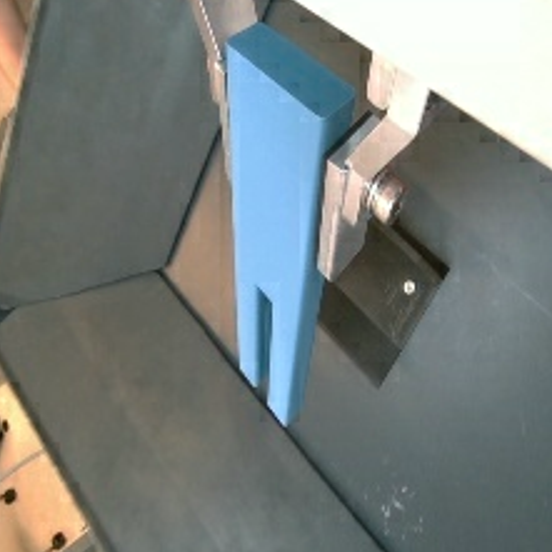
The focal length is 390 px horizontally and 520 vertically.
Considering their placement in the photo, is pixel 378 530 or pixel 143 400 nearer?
pixel 378 530

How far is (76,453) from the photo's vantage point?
452mm

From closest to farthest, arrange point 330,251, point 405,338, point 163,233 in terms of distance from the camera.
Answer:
point 330,251 < point 405,338 < point 163,233

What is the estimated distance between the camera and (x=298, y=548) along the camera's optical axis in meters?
0.42

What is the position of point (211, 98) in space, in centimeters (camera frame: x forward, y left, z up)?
(46.5, 7.7, 15.9)

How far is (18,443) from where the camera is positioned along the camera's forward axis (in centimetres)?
205.3

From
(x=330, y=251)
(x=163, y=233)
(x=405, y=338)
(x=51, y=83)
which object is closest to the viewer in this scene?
(x=330, y=251)

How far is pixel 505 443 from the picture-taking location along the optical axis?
0.37 metres

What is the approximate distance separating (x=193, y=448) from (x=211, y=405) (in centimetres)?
4.2

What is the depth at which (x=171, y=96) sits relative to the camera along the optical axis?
455 millimetres

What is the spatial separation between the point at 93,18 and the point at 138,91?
68mm

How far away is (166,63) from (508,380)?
0.43 metres

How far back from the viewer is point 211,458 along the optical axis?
454mm

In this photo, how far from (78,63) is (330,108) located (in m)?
0.42

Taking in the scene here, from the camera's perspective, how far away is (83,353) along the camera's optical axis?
0.50 metres

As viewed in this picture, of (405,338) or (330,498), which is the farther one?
(330,498)

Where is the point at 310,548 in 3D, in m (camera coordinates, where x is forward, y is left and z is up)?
(0.420, -0.038, -0.223)

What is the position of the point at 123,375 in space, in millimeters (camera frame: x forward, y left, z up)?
(489, 193, -95)

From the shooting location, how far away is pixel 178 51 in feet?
1.44

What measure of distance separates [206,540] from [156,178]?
32.6 centimetres

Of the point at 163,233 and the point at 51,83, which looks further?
the point at 163,233

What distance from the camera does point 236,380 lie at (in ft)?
1.61

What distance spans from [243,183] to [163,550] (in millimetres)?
385
